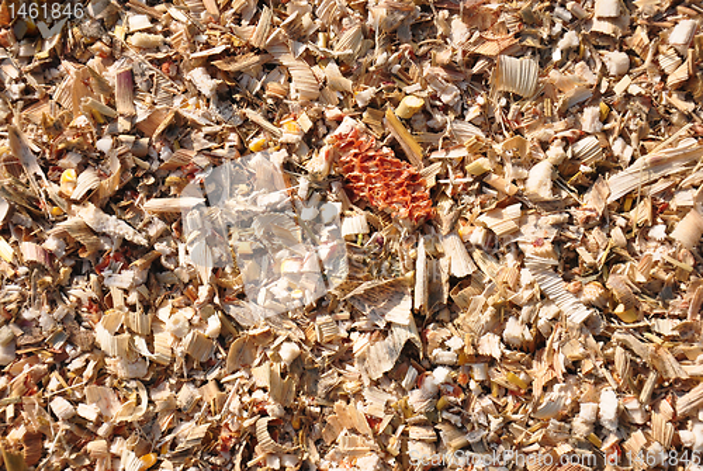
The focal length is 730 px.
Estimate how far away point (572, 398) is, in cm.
31.6
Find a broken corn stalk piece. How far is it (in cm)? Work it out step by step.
Pixel: (404, 138)
Edge pixels: (385, 110), (421, 168)
Span in the image = sqrt((421 - 385)^2 + (168 - 110)^2) = 68 px
Actual span ≈ 3.1 cm
Distance from the camera = focal length * actual span / span in the image = 730 * 3.1 / 68 = 33.3 cm
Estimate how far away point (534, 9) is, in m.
0.337
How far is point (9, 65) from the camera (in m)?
0.361
